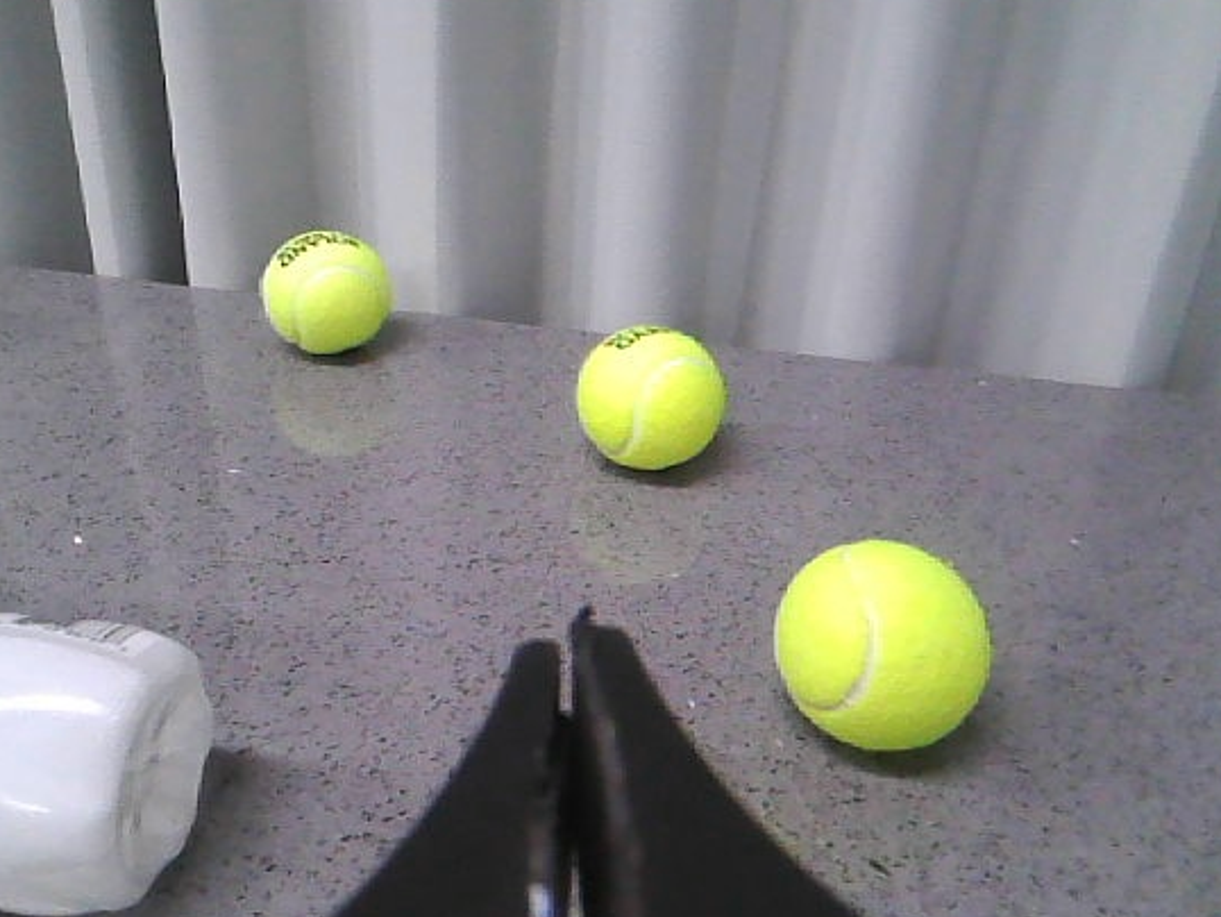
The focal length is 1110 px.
How broad is the tennis ball at pixel (881, 641)?
Answer:
6.6 cm
What's the depth to the tennis ball at pixel (881, 641)?
Answer:
34.4 cm
